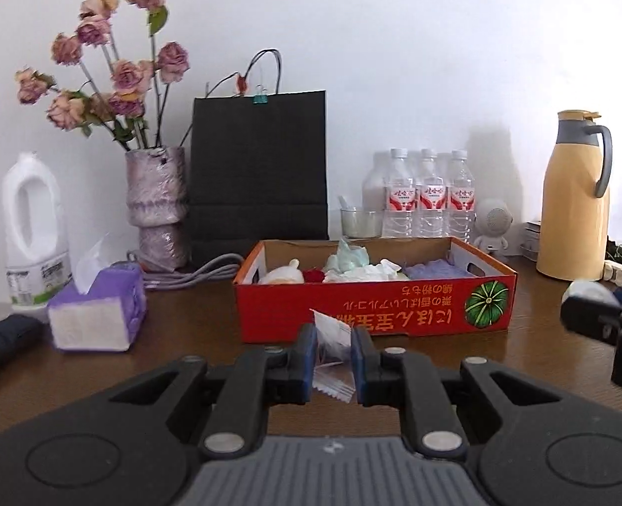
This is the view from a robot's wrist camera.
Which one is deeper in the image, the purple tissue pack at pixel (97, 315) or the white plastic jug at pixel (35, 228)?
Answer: the white plastic jug
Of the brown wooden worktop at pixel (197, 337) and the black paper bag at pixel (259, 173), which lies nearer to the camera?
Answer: the brown wooden worktop
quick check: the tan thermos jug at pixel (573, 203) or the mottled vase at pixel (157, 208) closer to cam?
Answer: the tan thermos jug
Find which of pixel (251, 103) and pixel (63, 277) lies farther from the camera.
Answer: pixel (251, 103)
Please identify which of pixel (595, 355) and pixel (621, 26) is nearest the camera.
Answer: pixel (595, 355)
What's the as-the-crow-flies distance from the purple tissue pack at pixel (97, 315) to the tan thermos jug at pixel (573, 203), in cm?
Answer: 71.4 centimeters
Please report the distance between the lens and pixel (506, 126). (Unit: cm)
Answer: 69.2 centimeters
